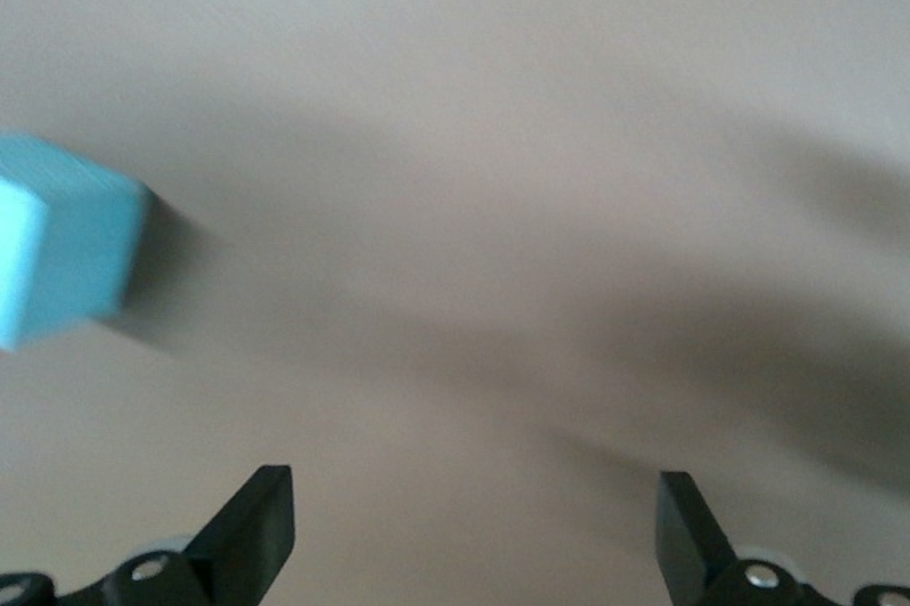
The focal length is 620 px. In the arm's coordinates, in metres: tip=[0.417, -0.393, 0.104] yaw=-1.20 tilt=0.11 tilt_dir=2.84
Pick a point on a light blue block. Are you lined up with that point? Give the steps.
Light blue block: pixel (72, 214)
Spot straight below the gripper: (508, 366)
Error right in the image ≈ -0.161 m
Error up in the image ≈ 0.073 m
Image right, in the arm's axes = (cos(yaw), sin(yaw)) = (cos(-1.20), sin(-1.20)) = (0.362, -0.932)
Image up, in the arm's axes = (-sin(yaw), cos(yaw)) = (0.932, 0.362)
Move = error right · image right + error up · image up = -0.161 · (0.362, -0.932) + 0.073 · (0.932, 0.362) = (0.010, 0.176) m
Target = tip + move = (0.417, -0.393) + (0.010, 0.176) = (0.427, -0.217) m
Distance to move = √(0.010² + 0.176²) = 0.176 m
Lined up (within 0.02 m)? 0.176 ≥ 0.02, so no
